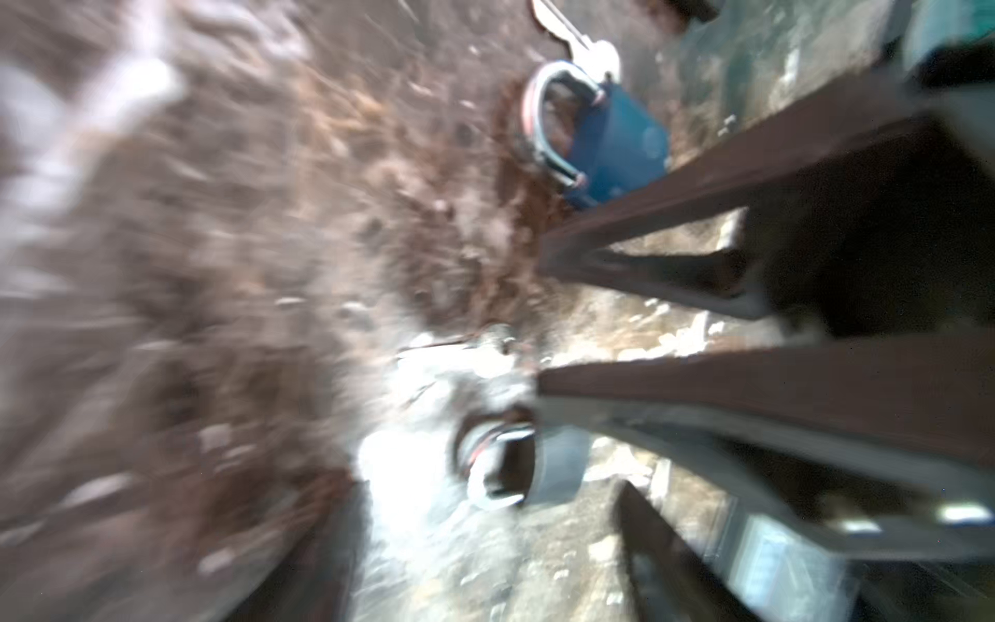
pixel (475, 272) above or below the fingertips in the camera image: Above
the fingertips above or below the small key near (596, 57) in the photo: Below
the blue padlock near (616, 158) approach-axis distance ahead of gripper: 5.9 centimetres
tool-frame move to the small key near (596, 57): Right 3.9 centimetres, up 10.4 centimetres and forward 8.0 centimetres
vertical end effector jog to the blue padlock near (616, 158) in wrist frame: Up 7.5 centimetres
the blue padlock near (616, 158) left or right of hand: Right
